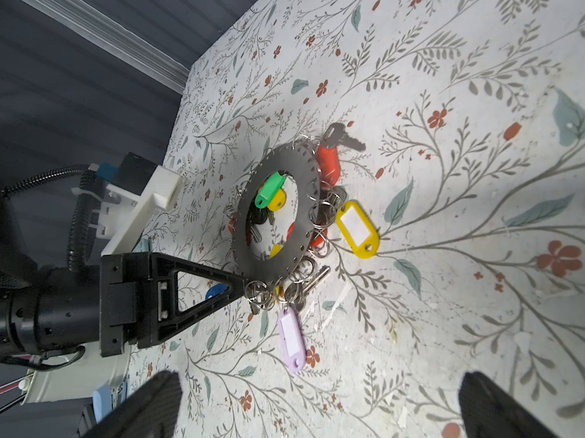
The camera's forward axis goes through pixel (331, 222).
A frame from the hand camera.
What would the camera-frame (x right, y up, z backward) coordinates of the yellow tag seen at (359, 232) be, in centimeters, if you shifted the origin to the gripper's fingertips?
3.0, 4.3, -11.7
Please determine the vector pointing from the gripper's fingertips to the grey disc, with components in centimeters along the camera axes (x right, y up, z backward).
-3.2, 11.1, -20.5
